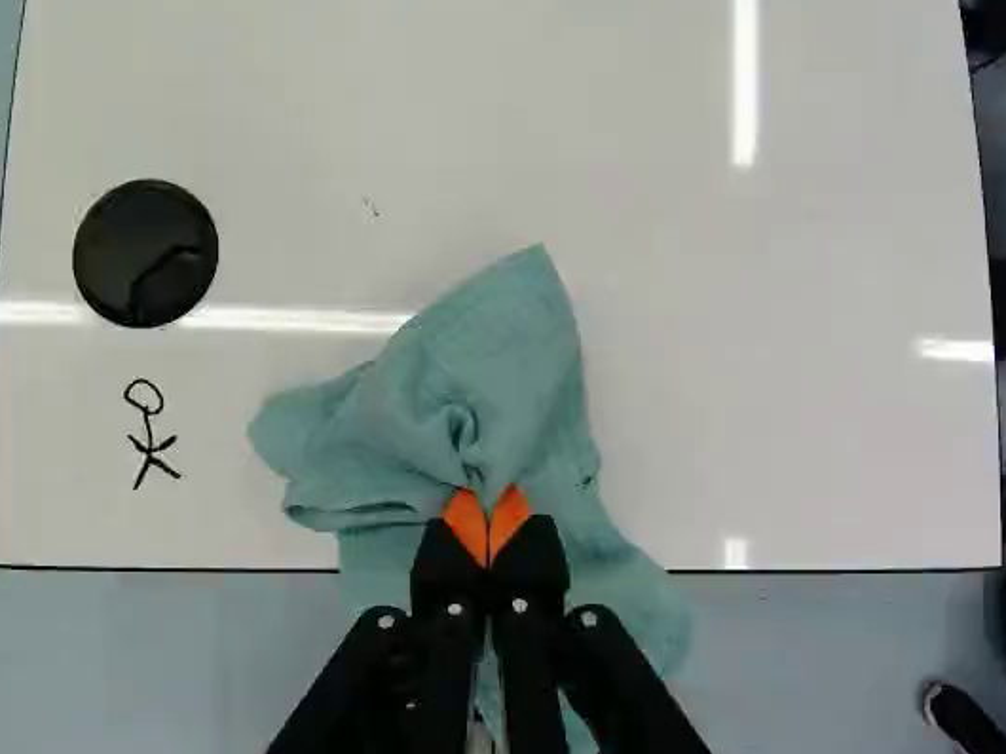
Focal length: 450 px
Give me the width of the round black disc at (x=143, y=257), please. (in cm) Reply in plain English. The round black disc at (x=143, y=257) is approximately 9.0 cm in width.
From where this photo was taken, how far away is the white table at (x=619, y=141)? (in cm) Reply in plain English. The white table at (x=619, y=141) sits 27.0 cm from the camera.
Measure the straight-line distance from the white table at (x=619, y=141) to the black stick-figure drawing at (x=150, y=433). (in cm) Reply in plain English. The segment joining the white table at (x=619, y=141) and the black stick-figure drawing at (x=150, y=433) has a length of 33.0 cm.
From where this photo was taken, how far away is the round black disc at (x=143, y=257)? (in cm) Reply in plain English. The round black disc at (x=143, y=257) sits 27.1 cm from the camera.
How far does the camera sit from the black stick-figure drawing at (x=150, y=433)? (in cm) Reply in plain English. The black stick-figure drawing at (x=150, y=433) sits 27.0 cm from the camera.
